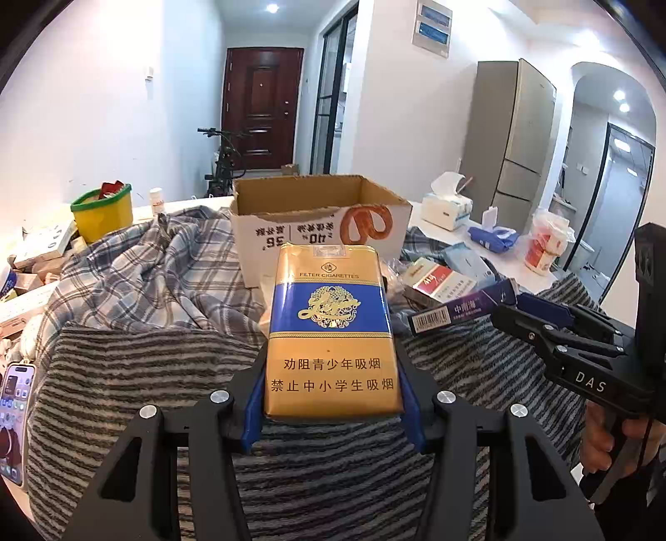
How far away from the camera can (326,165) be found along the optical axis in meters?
2.600

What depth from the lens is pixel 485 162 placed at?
1515 millimetres

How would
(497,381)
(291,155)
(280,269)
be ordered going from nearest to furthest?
(280,269) < (497,381) < (291,155)

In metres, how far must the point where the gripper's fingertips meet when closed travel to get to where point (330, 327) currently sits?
0.033

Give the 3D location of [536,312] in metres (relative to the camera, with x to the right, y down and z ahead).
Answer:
(0.176, 0.027, 0.168)

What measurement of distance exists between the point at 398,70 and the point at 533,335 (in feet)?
6.078

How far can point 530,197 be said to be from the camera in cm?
152.6

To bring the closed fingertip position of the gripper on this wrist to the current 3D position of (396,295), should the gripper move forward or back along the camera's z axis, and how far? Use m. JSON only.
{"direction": "forward", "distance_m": 0.152}

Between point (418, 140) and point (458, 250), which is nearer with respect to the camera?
point (458, 250)

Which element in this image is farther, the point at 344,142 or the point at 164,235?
the point at 344,142

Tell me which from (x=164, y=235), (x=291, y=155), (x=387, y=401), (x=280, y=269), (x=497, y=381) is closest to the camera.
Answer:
(x=387, y=401)

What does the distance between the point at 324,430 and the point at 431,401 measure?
95 mm

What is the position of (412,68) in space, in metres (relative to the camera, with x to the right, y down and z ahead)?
(0.550, -1.458, 1.241)

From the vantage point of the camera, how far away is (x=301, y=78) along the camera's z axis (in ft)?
10.067

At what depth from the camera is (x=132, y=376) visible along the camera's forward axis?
133mm

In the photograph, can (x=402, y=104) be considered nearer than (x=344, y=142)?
Yes

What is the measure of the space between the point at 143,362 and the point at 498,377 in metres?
0.299

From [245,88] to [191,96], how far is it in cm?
197.2

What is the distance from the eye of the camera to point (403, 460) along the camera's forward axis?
0.131 m

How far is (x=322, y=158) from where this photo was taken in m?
2.624

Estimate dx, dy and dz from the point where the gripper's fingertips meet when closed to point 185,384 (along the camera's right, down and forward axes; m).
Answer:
(-0.094, 0.032, 0.005)

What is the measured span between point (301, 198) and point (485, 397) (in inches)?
13.88

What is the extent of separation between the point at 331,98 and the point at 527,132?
1.890 metres

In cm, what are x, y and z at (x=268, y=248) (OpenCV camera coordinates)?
(-7.0, -3.6, 27.1)

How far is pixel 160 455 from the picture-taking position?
1.86 inches

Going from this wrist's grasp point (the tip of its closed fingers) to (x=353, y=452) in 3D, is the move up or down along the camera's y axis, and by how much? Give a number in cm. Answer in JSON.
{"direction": "down", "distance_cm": 7.0}

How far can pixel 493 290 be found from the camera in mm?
170
